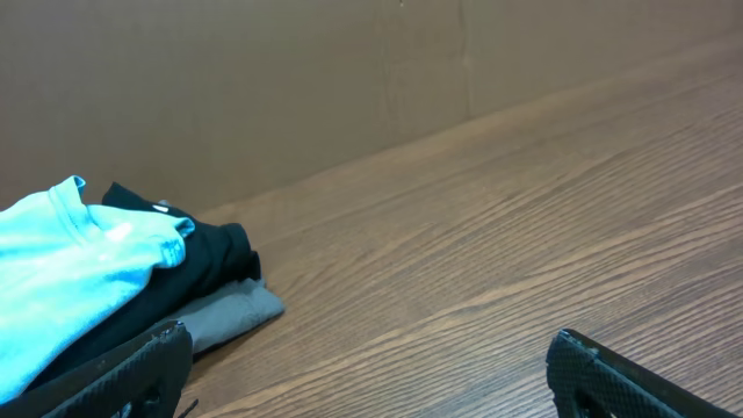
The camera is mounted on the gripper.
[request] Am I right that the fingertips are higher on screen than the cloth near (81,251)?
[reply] No.
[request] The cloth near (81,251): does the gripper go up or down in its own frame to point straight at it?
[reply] Down.
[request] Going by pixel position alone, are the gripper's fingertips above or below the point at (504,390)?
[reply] Above.
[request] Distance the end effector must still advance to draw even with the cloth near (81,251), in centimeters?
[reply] 18.9 cm.
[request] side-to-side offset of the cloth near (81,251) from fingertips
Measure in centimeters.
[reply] 24.0 cm left.
